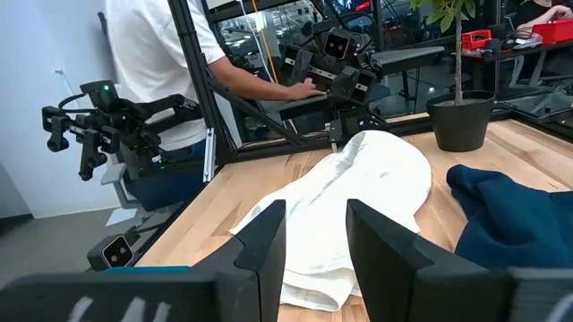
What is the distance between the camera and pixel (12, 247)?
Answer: About 2.75 m from the camera.
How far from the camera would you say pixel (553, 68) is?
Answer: The depth is 2.37 m.
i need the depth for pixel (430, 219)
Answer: Close to 0.40 m.
